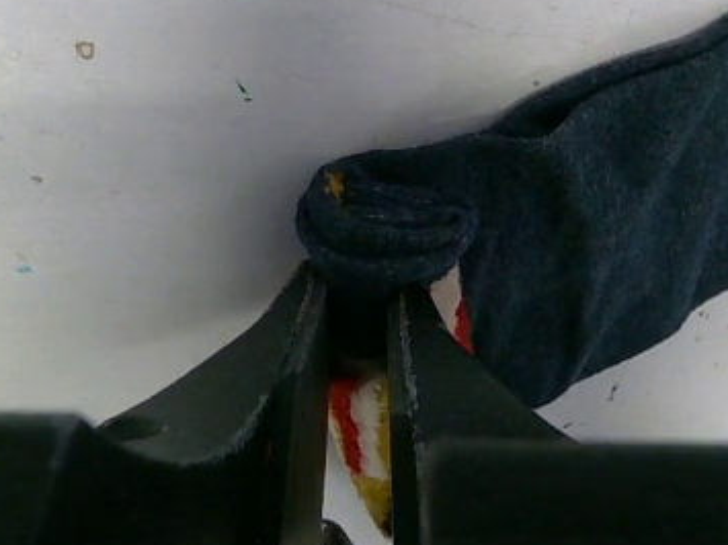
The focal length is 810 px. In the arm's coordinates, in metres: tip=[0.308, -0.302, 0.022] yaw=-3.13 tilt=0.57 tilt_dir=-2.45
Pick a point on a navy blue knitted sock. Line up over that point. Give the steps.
Navy blue knitted sock: at (702, 160)
Going straight down, the gripper lands at: (365, 282)
Error right in the image ~ 0.084 m
Error up in the image ~ 0.005 m
Image right, in the arm's axes = (cos(yaw), sin(yaw)) = (cos(-3.13), sin(-3.13)) = (-1.000, -0.012)
Image up, in the arm's axes = (-sin(yaw), cos(yaw)) = (0.012, -1.000)
Move = error right * image right + error up * image up = 0.084 * (-1.000, -0.012) + 0.005 * (0.012, -1.000) = (-0.084, -0.006) m
New position = tip + move = (0.308, -0.302) + (-0.084, -0.006) = (0.224, -0.308) m
Distance to move = sqrt((-0.084)**2 + (-0.006)**2) = 0.084 m
Lined up before moving (within 0.02 m)? 0.084 >= 0.02, so no
